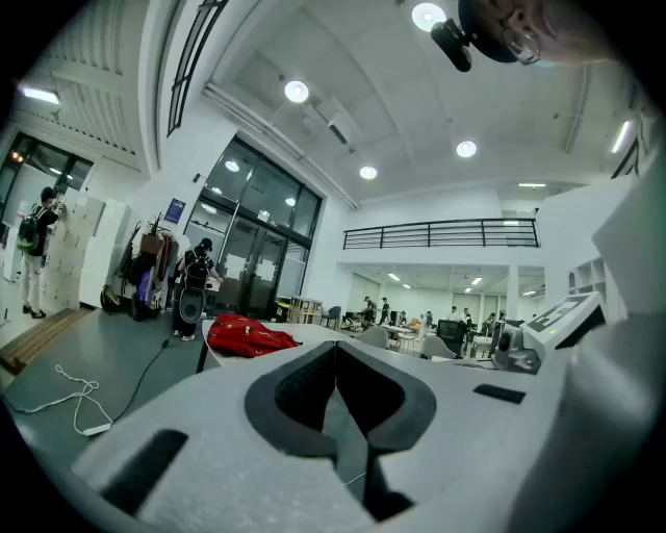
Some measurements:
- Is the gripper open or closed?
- The gripper looks partly open, with its jaws meeting at the far tips and a gap between them nearer the camera.
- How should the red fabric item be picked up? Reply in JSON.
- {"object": "red fabric item", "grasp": "pinch a raised fold of the fabric", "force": "gentle but firm", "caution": "lift slowly, as it may sag or shift"}
- Depth of the backpack at pixel (247, 336) from the viewer?
- roughly 0.64 metres
- For this image, is the camera closer to the spot at (443, 238) or not, when compared with the spot at (222, 306)? Yes or no?
- no
- What's the camera depth reading for the spot at (207, 178)?
- roughly 2.56 metres
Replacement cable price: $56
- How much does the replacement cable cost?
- The replacement cable costs $56.
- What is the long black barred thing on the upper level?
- A metal railing
- How far does the spot at (466, 224) lie from the point of view of this shot?
- roughly 3.51 metres
